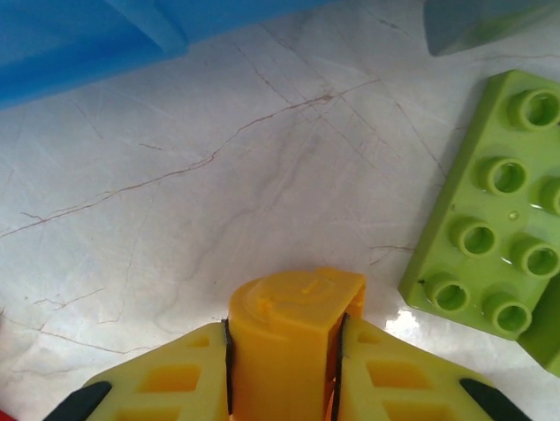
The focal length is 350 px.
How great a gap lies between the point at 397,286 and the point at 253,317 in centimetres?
4.9

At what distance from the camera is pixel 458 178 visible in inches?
3.44

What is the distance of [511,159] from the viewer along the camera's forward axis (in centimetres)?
8.1

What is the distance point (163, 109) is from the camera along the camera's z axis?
98mm

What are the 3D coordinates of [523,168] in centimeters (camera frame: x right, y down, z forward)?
(5.7, -1.0, 8.1)

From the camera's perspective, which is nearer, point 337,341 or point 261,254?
point 337,341

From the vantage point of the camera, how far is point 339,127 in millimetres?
95

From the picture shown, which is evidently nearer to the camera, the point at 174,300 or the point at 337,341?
the point at 337,341

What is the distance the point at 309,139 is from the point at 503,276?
0.203 feet

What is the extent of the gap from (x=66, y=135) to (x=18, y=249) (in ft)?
0.141

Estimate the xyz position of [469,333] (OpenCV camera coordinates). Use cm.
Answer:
(5.7, 3.7, 10.4)

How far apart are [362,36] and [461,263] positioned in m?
0.064

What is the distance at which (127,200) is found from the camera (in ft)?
0.345

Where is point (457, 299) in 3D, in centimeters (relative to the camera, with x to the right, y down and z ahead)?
(4.6, 2.3, 9.0)

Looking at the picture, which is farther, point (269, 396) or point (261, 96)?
point (261, 96)

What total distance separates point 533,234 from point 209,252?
0.287ft

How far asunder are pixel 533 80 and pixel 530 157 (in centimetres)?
1.8

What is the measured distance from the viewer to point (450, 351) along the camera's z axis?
0.106 metres

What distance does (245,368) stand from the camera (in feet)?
0.233

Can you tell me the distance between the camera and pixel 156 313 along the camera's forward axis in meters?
0.112

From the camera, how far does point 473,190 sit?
8.6 cm
